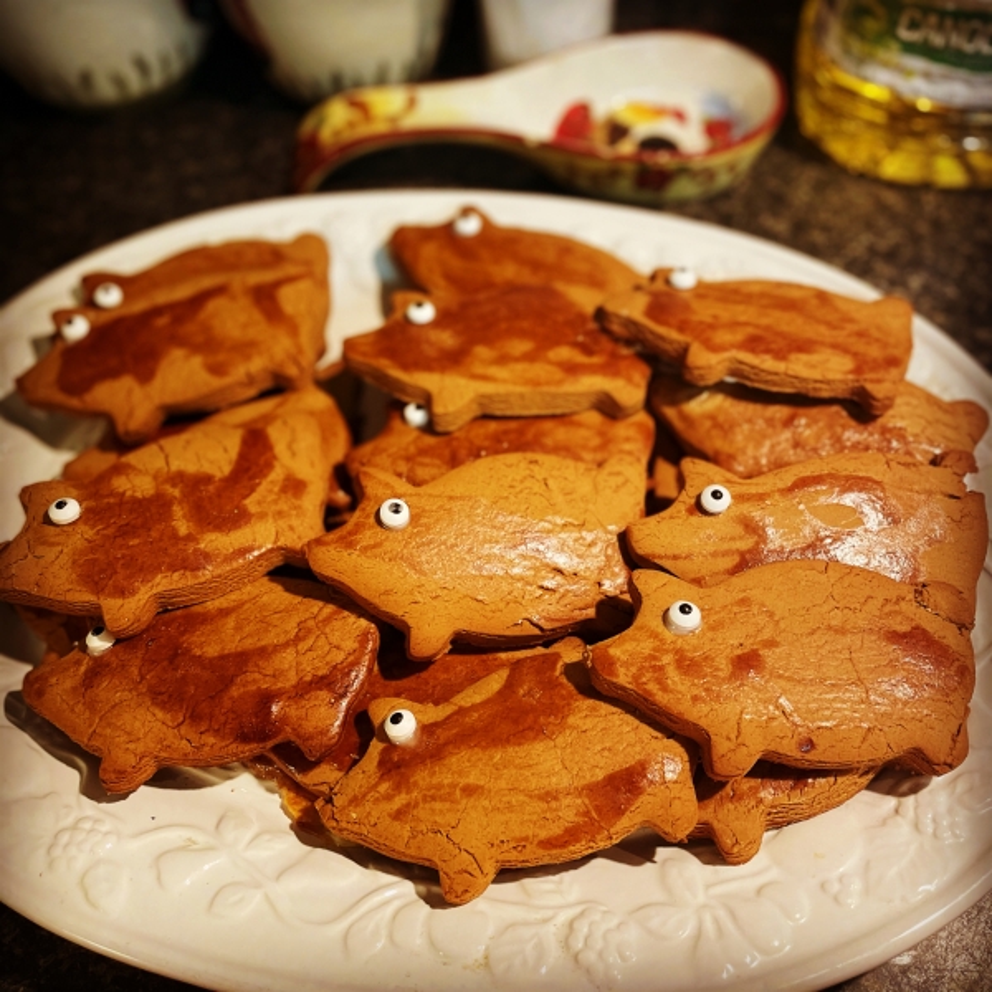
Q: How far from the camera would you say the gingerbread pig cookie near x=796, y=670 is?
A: approximately 361 mm
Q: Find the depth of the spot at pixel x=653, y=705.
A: approximately 358 mm
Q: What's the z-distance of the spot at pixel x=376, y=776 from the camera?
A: approximately 365 mm
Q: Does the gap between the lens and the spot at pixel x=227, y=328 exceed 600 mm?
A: no
